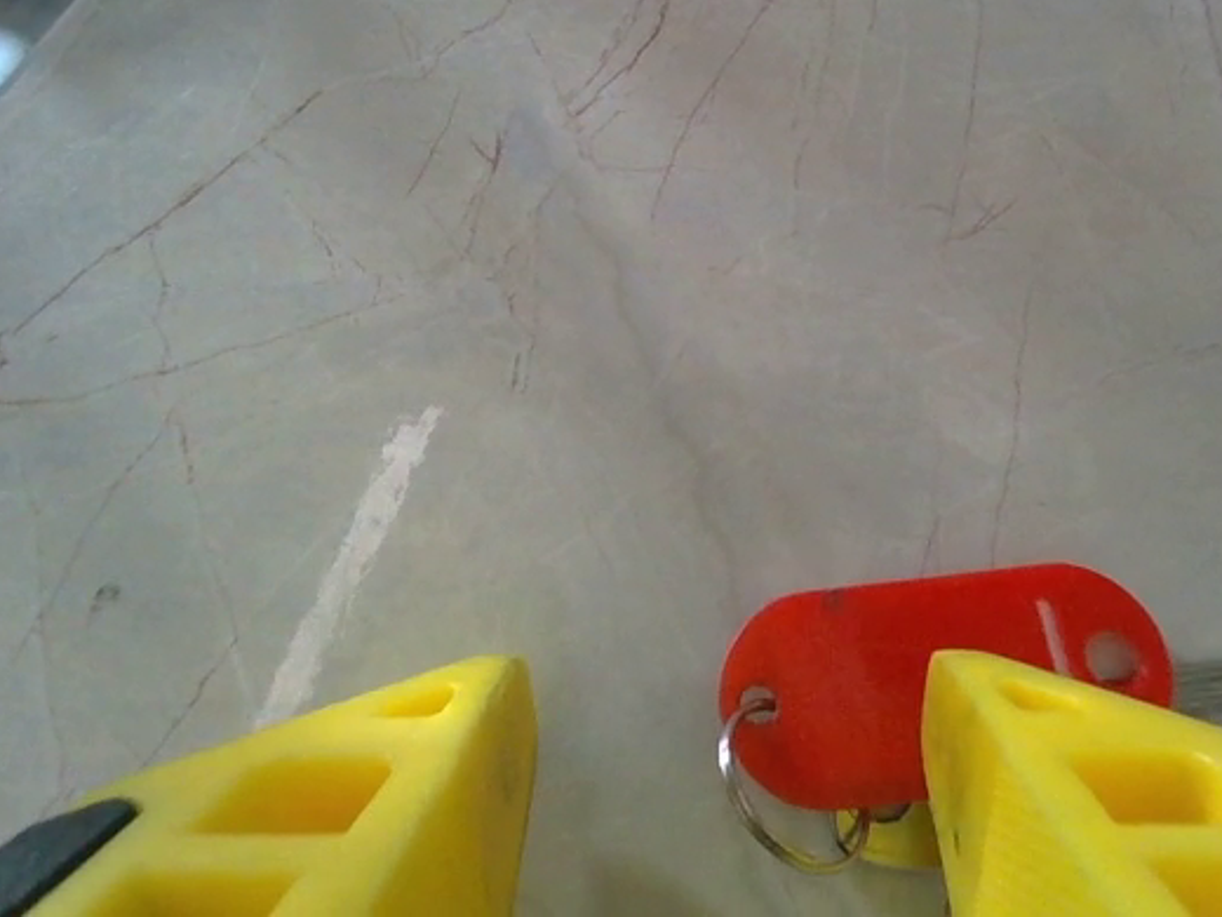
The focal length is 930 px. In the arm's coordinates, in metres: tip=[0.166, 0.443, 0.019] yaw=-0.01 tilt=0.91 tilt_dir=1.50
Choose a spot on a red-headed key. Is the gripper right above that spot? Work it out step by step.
Red-headed key: pixel (837, 657)
Going straight down, the gripper lands at: (726, 708)
Offset right in the picture ~ 0.012 m
Offset up in the picture ~ 0.005 m
Picture right, in the arm's axes = (cos(yaw), sin(yaw)) = (cos(-0.01), sin(-0.01)) = (1.000, -0.010)
Picture up, in the arm's axes = (-sin(yaw), cos(yaw)) = (0.010, 1.000)
Move = offset right * picture right + offset up * picture up = 0.012 * (1.000, -0.010) + 0.005 * (0.010, 1.000) = (0.012, 0.005) m
Goal = tip + move = (0.166, 0.443) + (0.012, 0.005) = (0.178, 0.448) m
Length of the move = sqrt(0.012**2 + 0.005**2) = 0.013 m
Lined up (within 0.02 m)? 0.013 < 0.02, so yes
